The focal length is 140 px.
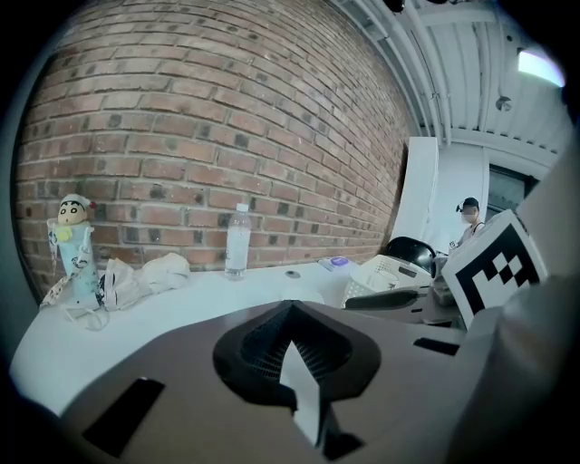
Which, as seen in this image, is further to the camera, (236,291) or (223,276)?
(223,276)

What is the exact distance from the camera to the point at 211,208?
1.143 ft

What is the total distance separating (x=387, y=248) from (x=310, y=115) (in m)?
1.143

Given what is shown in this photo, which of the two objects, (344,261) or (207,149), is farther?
(344,261)

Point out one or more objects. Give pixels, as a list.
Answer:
- crumpled cloth [146,275]
- water bottle [237,239]
- cartoon-figure bottle [75,249]

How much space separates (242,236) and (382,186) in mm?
1014

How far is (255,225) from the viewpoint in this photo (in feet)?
1.434

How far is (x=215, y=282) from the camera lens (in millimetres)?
351

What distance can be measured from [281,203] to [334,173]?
295 mm

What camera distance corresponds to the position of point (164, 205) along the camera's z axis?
275 mm

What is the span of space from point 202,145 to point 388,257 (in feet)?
2.332

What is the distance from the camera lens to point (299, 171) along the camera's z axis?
463 millimetres

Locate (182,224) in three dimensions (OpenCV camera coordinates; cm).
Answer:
(-28.8, -2.9, 31.5)

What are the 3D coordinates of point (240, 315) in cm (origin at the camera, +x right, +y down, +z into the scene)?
(-3.1, 5.1, 7.7)

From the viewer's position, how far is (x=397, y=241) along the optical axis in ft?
3.204

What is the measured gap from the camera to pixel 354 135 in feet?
1.826

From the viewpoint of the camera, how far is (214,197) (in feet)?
1.124

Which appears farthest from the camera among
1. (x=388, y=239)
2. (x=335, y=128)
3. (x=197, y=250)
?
(x=388, y=239)
